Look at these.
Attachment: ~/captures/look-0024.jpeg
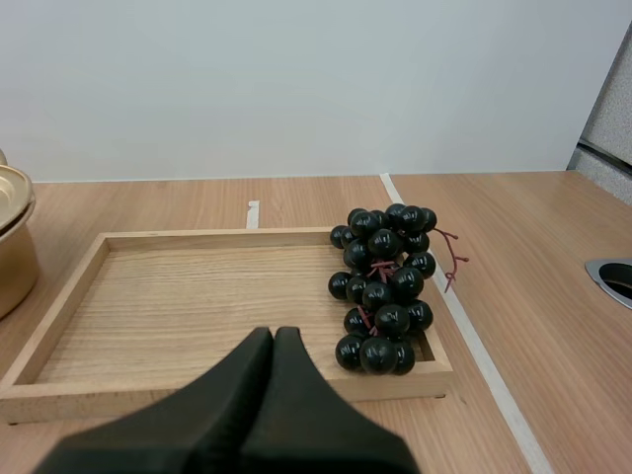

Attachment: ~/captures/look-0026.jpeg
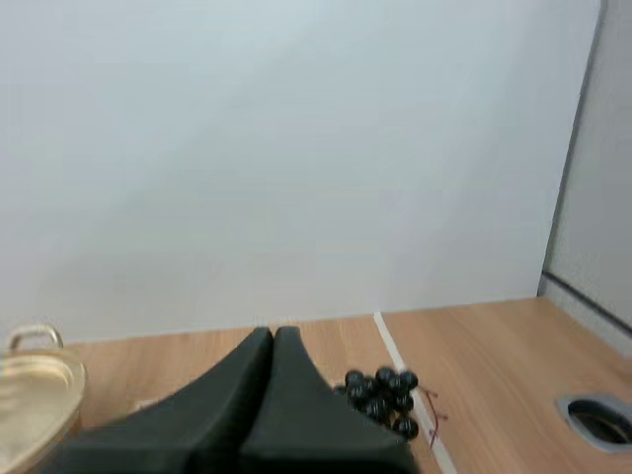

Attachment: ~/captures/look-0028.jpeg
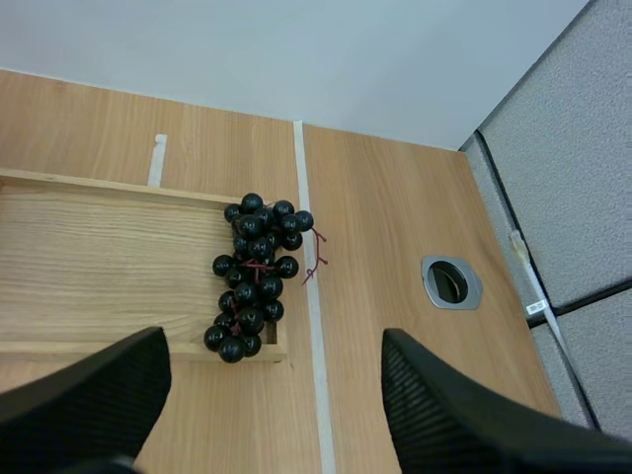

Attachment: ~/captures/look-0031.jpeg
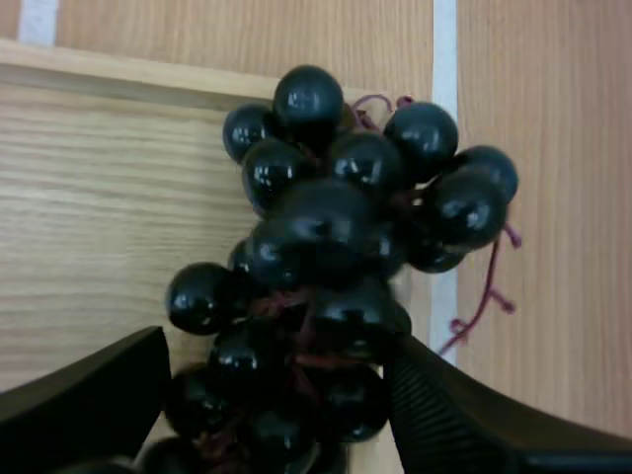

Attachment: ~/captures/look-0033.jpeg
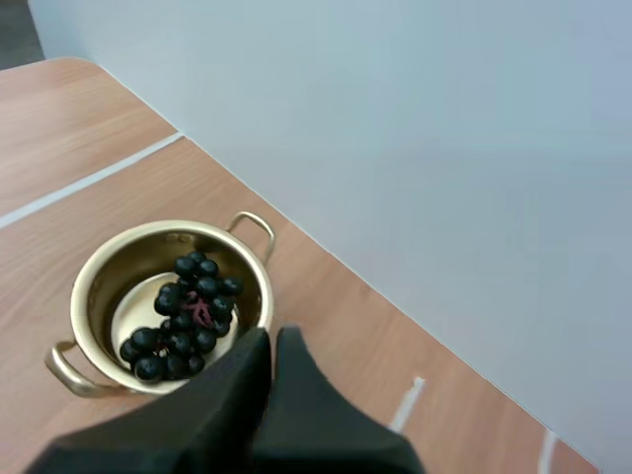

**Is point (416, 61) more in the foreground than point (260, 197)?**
yes

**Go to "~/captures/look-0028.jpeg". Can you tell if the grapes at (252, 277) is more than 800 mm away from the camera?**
no

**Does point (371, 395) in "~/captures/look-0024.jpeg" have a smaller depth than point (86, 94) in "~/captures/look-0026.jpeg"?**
yes

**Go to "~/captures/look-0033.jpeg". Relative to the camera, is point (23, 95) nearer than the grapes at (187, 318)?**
no

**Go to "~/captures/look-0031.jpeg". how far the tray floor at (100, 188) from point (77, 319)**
45 mm

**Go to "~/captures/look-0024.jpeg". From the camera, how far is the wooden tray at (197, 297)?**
299 mm

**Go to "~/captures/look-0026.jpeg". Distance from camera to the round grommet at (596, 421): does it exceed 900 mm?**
no

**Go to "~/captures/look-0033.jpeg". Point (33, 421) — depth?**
316 mm

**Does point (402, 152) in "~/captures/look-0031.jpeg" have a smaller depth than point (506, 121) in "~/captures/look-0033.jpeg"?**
yes

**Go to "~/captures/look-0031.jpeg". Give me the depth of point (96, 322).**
128 mm

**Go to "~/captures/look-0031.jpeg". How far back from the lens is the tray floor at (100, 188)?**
131 mm

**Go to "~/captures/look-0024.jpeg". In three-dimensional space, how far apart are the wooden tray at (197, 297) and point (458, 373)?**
198 mm

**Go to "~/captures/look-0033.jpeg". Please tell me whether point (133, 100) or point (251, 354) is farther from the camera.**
point (133, 100)

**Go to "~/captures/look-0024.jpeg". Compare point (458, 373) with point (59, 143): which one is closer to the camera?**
point (458, 373)

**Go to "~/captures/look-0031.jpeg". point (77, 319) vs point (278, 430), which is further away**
point (77, 319)

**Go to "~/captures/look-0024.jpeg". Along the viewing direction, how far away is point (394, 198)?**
447 mm

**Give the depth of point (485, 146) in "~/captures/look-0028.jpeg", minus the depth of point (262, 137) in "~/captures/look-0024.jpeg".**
111 mm

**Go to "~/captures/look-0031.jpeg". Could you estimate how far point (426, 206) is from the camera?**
102 mm

